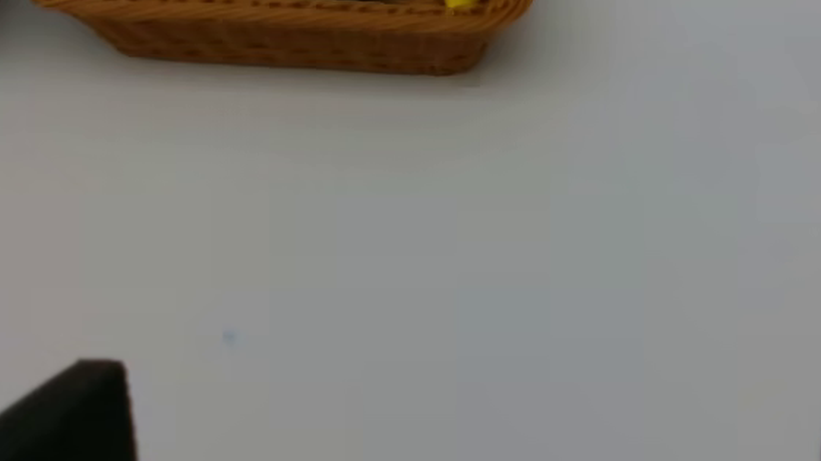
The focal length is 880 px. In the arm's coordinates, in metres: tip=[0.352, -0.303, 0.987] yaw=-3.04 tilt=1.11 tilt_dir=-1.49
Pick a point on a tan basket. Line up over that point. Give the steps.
Tan basket: pixel (280, 40)
Where the gripper would land: below the image
Gap right in the image ≈ -0.097 m
Gap up in the image ≈ 0.348 m
Image right, in the arm's axes = (cos(yaw), sin(yaw)) = (cos(-3.04), sin(-3.04)) = (-0.995, -0.101)
Image up, in the arm's axes = (-sin(yaw), cos(yaw)) = (0.101, -0.995)
Move = gap right · image right + gap up · image up = -0.097 · (-0.995, -0.101) + 0.348 · (0.101, -0.995) = (0.132, -0.336) m
Goal = tip + move = (0.352, -0.303) + (0.132, -0.336) = (0.484, -0.639) m
Distance to move = √(0.132² + (-0.336)²) = 0.361 m
Lined up to begin with (within 0.02 m)? 0.361 ≥ 0.02, so no
